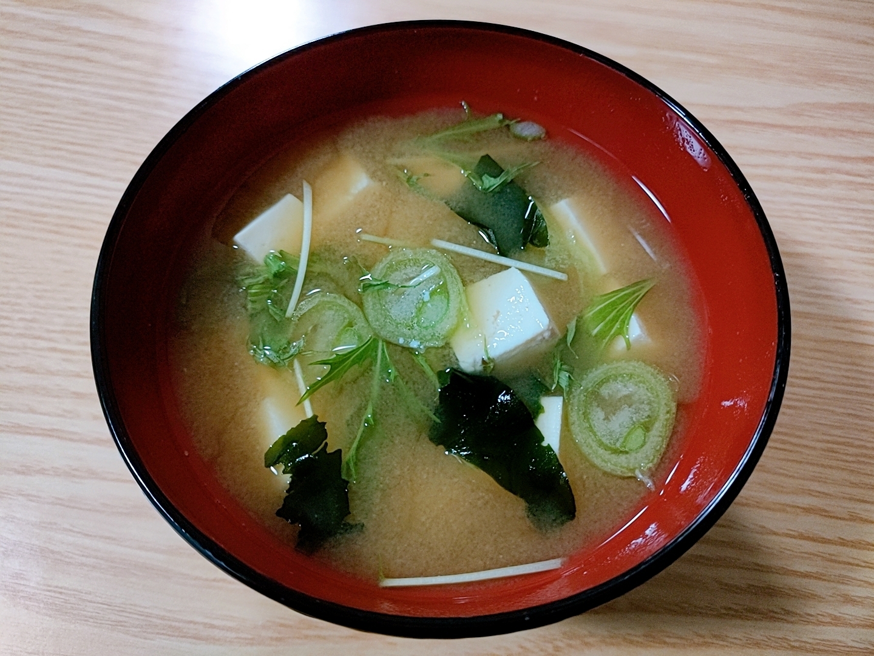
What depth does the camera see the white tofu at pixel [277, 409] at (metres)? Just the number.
0.163
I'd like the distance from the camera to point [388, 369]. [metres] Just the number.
0.166
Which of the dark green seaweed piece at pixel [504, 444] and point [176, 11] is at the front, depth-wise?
dark green seaweed piece at pixel [504, 444]
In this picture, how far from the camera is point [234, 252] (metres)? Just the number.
0.173
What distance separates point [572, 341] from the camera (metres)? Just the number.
0.168
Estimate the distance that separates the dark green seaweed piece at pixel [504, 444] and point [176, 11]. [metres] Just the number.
0.112
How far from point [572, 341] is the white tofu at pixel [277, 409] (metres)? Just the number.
0.053
